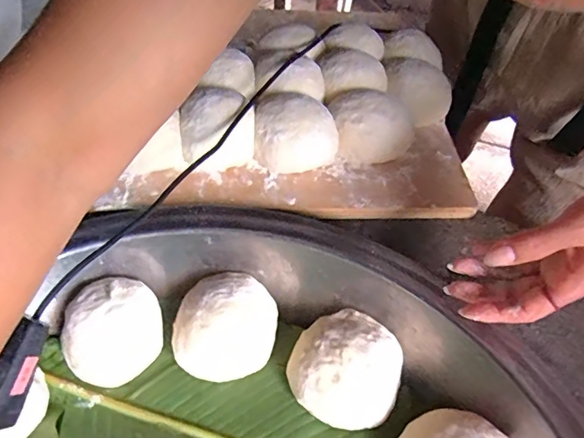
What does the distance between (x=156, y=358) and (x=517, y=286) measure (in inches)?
12.56

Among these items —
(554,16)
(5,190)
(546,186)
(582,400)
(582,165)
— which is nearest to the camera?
(5,190)

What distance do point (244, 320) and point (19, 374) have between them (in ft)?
0.61

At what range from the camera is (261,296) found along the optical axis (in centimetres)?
45.0

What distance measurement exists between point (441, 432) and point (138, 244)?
0.30 meters

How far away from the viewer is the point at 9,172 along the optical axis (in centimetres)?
22.1

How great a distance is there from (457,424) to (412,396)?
0.06m

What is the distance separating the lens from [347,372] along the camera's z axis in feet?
1.31

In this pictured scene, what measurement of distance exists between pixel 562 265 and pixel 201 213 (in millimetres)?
304

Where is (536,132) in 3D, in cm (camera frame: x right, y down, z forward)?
(29.2, -10.3, 57.0)

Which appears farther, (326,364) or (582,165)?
(582,165)

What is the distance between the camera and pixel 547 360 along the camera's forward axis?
40.7 centimetres

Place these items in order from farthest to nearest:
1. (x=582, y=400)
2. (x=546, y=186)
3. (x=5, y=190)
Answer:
(x=546, y=186), (x=582, y=400), (x=5, y=190)

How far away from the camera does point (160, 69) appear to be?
0.703 feet

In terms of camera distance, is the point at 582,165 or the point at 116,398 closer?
the point at 116,398

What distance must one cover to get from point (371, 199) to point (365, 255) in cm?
7.6

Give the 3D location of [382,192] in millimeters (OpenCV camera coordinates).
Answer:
(93, -28, 494)

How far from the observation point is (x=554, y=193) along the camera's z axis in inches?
23.14

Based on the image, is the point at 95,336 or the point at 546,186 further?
the point at 546,186

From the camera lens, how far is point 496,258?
33.6 centimetres

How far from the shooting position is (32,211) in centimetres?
23.9

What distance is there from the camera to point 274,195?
1.592 feet

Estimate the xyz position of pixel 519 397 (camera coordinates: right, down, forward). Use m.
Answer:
(0.178, 0.139, 0.373)
